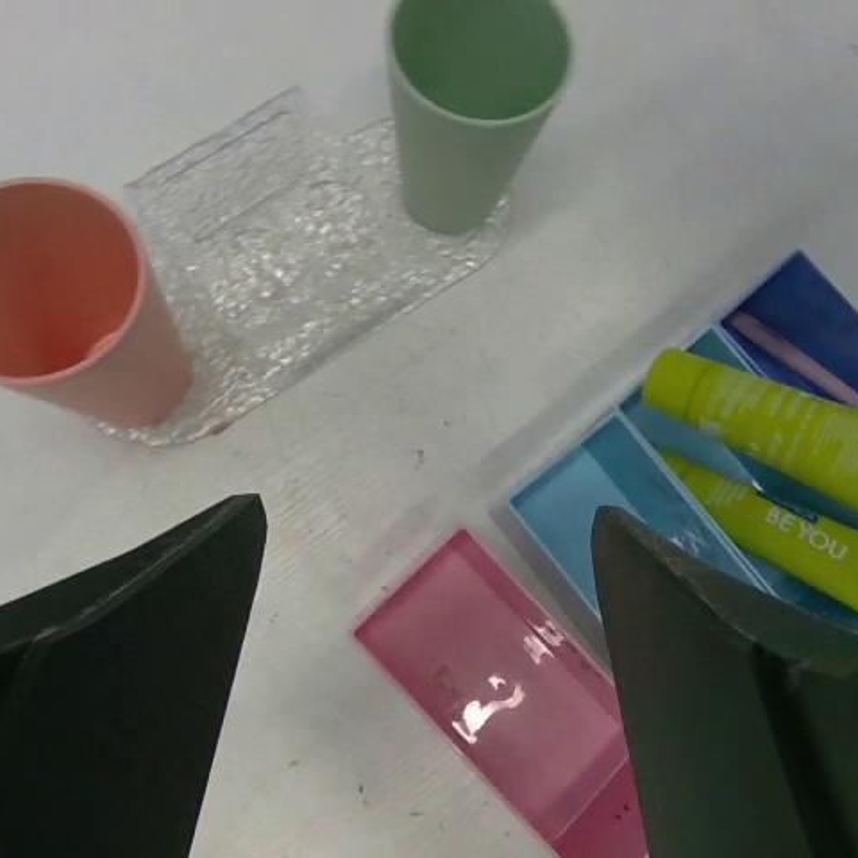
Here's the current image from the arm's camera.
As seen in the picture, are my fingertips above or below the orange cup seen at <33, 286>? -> below
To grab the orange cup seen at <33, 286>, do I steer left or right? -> left
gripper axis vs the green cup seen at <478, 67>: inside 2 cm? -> no
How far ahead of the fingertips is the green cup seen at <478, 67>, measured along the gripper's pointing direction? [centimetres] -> 30.9 cm
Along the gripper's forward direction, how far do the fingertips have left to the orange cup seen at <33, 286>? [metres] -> 0.178 m
